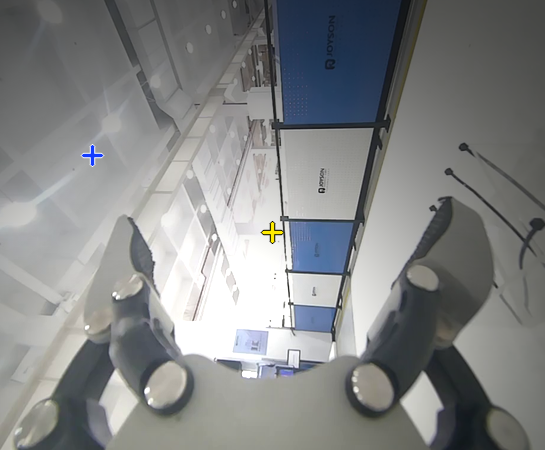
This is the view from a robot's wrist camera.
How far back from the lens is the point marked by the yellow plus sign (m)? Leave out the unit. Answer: 8.64
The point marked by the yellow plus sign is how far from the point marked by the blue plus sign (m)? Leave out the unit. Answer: 5.18
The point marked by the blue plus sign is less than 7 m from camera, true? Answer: Yes.
